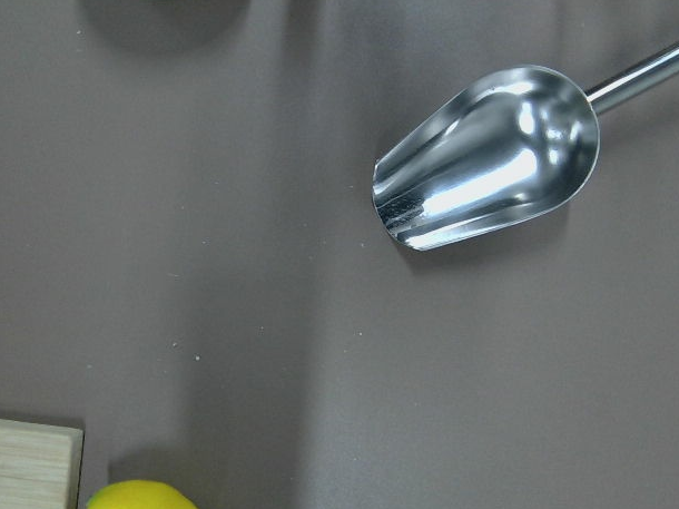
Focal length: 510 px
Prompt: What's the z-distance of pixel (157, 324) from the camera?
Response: 37.1 cm.

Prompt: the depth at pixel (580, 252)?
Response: 35.8 cm.

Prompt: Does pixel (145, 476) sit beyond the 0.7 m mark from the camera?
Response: No.

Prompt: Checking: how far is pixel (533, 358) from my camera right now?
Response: 35.6 cm.

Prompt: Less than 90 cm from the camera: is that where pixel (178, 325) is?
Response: Yes.

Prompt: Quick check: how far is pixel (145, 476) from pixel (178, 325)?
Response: 10.9 cm.

